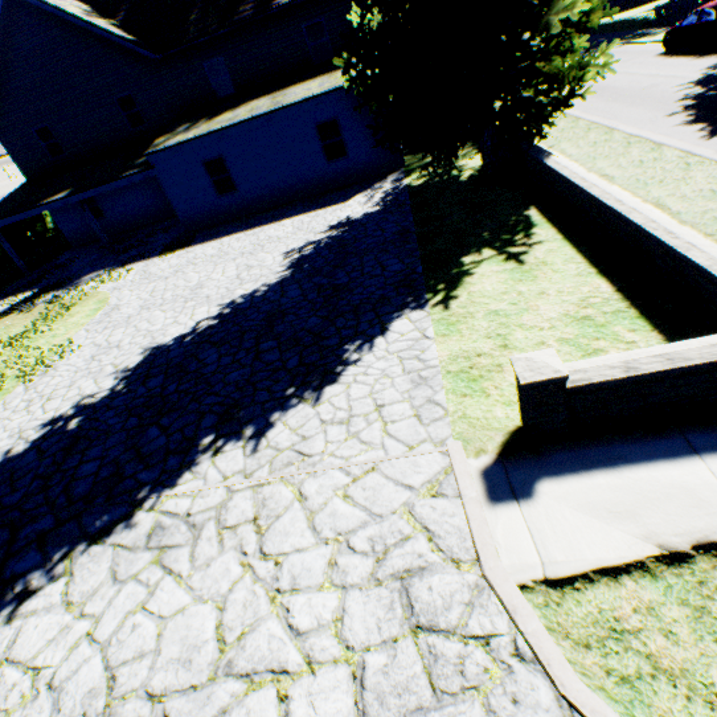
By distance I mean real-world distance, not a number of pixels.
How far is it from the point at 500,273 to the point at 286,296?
4825 mm

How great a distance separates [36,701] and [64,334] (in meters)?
10.9

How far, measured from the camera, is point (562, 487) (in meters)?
4.13

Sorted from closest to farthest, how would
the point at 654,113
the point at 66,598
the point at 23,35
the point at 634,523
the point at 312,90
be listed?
1. the point at 634,523
2. the point at 66,598
3. the point at 654,113
4. the point at 312,90
5. the point at 23,35

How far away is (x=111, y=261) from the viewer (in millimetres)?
18735

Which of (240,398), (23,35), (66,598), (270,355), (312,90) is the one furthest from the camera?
(23,35)

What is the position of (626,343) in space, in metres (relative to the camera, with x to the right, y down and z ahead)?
(3.50, -0.21, 5.52)

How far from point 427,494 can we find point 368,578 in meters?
1.04

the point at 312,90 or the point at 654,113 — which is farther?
the point at 312,90

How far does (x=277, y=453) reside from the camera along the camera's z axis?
581cm

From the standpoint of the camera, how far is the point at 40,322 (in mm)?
14241

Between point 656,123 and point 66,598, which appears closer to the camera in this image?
point 66,598

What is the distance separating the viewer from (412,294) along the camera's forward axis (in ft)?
27.0

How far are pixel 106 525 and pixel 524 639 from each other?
5109 mm

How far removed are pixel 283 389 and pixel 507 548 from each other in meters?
4.19

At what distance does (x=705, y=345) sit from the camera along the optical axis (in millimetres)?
4005

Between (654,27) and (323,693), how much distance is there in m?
42.1

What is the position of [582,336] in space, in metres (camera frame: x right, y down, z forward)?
(3.11, -0.31, 5.87)

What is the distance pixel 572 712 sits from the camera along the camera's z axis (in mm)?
2933

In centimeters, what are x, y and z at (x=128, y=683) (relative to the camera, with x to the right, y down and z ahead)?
(-204, 288, 392)

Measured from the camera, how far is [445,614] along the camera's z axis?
3.61m

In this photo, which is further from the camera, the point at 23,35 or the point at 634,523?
the point at 23,35

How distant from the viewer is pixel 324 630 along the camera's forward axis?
3787mm
